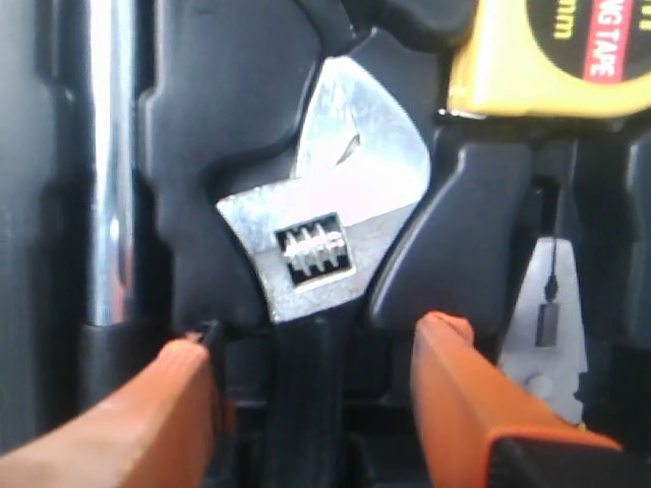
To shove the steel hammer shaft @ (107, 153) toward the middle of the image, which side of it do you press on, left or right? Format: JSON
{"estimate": "left"}

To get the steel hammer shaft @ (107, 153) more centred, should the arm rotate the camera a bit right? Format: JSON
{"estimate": "no"}

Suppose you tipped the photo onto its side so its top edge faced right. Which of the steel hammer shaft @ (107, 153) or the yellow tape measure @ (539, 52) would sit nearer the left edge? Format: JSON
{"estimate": "the steel hammer shaft"}

